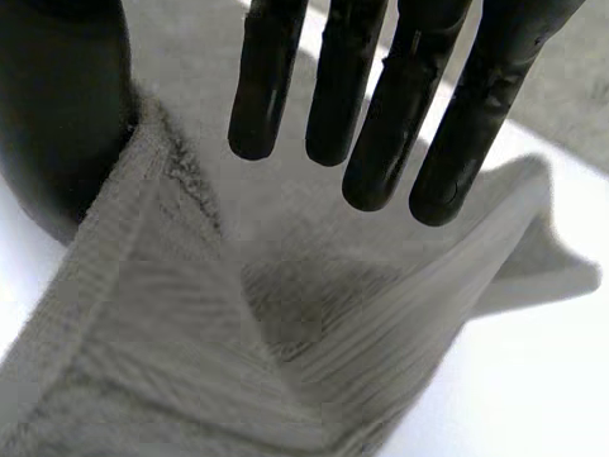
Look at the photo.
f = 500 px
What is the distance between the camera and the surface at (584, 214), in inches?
The surface at (584, 214) sits about 18.5 in away.
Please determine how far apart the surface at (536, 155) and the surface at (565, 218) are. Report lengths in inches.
5.2 in
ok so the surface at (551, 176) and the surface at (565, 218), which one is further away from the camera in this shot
Looks like the surface at (551, 176).
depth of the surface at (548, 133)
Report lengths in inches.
Roughly 23.8 in.
